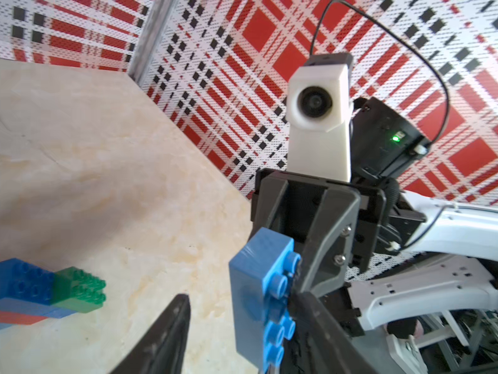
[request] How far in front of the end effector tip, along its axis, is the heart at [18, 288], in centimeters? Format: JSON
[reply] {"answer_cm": 6.1}
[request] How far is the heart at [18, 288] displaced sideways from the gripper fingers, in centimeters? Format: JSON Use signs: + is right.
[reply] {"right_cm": -19.3}
